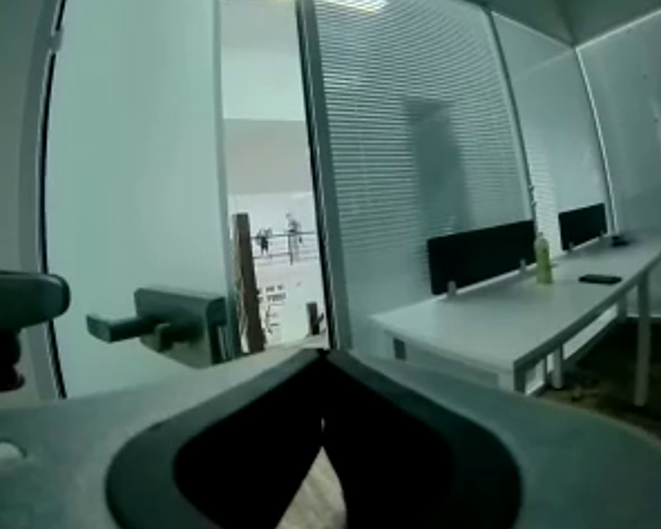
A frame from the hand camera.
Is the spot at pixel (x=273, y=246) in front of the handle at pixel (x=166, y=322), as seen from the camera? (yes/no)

No.

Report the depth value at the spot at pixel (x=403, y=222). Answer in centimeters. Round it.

About 134 cm from the camera.

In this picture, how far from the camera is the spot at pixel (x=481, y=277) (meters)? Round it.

I'd estimate 1.48 m.

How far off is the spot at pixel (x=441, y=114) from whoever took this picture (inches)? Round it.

Its depth is about 55 in.

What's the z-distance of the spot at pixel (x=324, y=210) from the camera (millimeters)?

Approximately 1174 mm.

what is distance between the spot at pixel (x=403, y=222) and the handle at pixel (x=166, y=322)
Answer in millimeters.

The distance is about 1130 mm.

